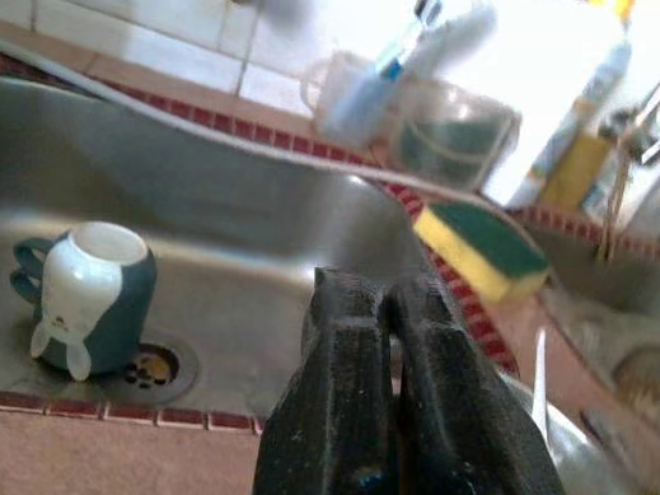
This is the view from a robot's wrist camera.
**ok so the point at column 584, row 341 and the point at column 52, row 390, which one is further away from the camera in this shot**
The point at column 584, row 341.

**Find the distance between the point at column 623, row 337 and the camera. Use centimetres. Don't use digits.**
Sixty centimetres.

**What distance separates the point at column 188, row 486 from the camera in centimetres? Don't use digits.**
Eighteen centimetres.

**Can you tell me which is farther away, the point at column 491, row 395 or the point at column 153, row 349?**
The point at column 153, row 349.

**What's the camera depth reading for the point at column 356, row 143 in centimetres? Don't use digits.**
Fifty-two centimetres.

